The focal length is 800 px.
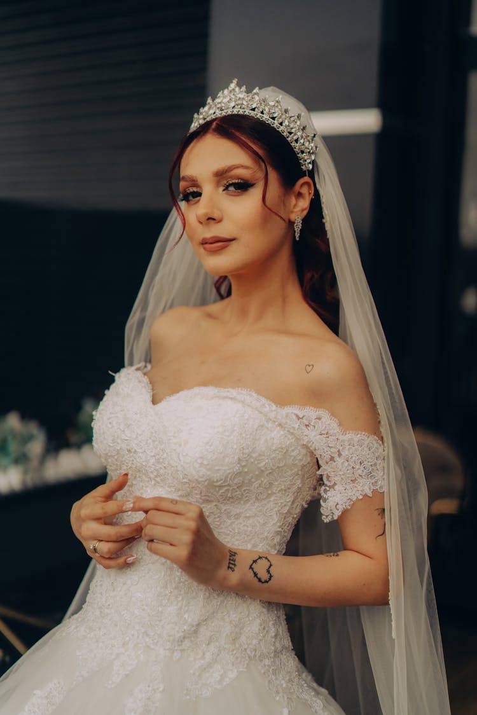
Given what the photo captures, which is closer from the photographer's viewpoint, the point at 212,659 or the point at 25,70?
the point at 212,659

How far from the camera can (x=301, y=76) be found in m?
3.81

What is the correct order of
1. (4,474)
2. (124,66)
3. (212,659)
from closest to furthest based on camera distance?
(212,659) → (4,474) → (124,66)

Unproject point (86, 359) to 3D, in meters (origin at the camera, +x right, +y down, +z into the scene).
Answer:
(-0.97, 0.01, 5.10)

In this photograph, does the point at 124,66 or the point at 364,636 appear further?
the point at 124,66

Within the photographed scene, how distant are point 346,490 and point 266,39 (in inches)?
112

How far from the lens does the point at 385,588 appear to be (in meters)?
1.66

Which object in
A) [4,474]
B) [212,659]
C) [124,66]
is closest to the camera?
[212,659]

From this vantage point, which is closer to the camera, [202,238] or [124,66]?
[202,238]

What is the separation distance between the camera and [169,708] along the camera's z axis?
1.53 meters

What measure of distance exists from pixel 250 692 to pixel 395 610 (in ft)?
1.11

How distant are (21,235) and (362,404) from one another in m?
3.71

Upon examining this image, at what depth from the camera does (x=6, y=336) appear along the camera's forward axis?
4.87 metres

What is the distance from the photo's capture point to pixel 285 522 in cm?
175

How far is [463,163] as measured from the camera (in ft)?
14.9

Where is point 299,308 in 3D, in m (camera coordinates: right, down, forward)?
(0.14, -0.12, 1.87)

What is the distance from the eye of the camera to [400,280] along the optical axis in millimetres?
4219

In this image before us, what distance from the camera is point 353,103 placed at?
377 centimetres

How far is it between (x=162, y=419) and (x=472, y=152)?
345 cm

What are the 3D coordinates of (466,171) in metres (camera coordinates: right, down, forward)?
(1.30, -1.06, 4.56)

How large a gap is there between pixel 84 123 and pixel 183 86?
2.24ft

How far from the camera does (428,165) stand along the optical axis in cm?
442

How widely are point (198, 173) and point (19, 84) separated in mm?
3662
